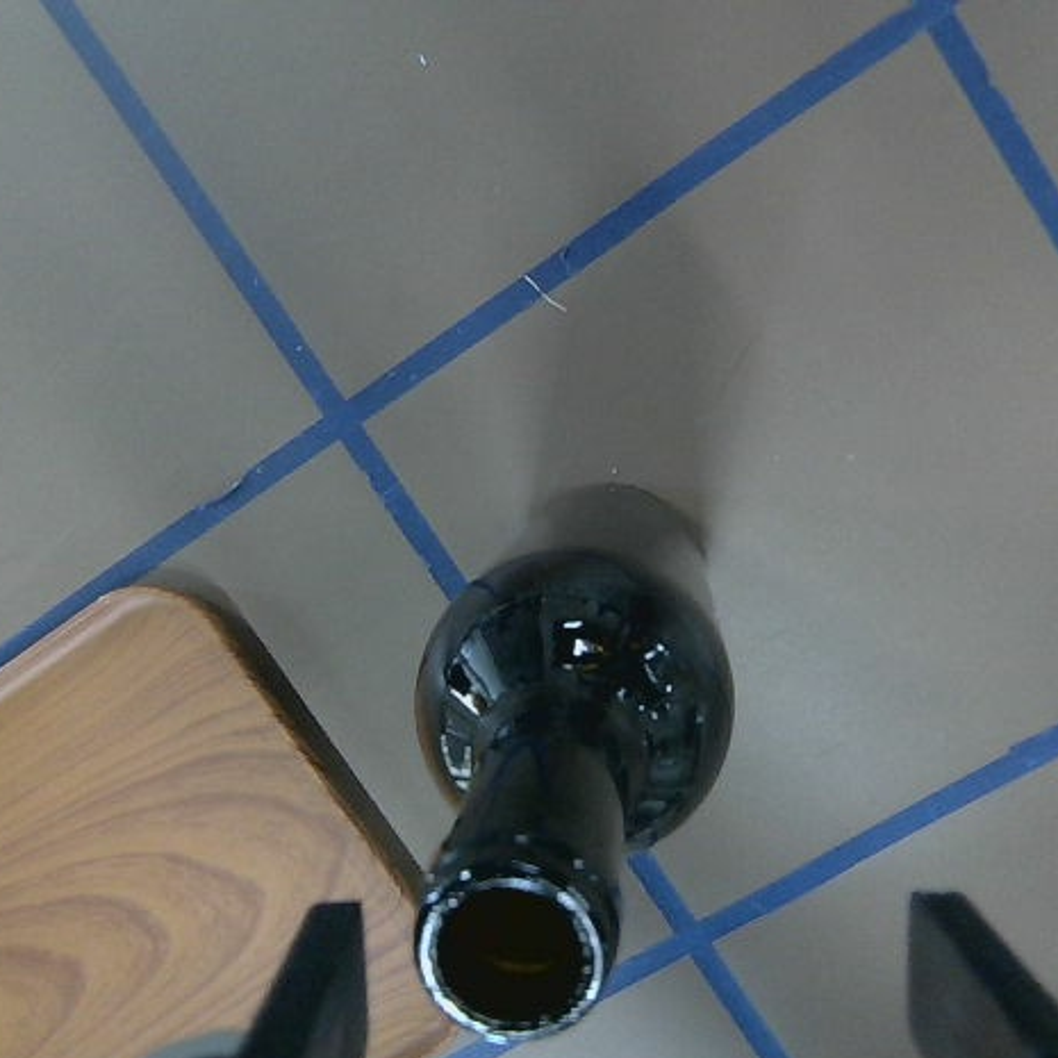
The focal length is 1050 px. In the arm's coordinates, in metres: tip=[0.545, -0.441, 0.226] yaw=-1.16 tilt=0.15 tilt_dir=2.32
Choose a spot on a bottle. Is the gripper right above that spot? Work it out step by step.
Bottle: pixel (576, 699)
Spot straight below the gripper: (649, 811)
Gap right in the image ≈ -0.013 m
Gap up in the image ≈ 0.024 m
Image right, in the arm's axes = (cos(yaw), sin(yaw)) = (cos(-1.16), sin(-1.16)) = (0.399, -0.917)
Image up, in the arm's axes = (-sin(yaw), cos(yaw)) = (0.917, 0.399)
Move = gap right × image right + gap up × image up = -0.013 × (0.399, -0.917) + 0.024 × (0.917, 0.399) = (0.017, 0.021) m
New position = tip + move = (0.545, -0.441) + (0.017, 0.021) = (0.562, -0.420) m
Distance to move = √(0.017² + 0.021²) = 0.027 m
Lined up (within 0.02 m)? 0.027 ≥ 0.02, so no
